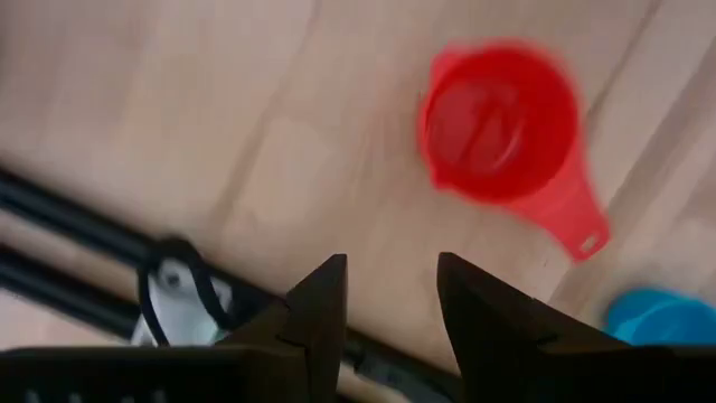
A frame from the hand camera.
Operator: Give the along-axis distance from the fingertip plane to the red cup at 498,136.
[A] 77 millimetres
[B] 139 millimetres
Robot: B
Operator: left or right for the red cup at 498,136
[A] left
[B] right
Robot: B
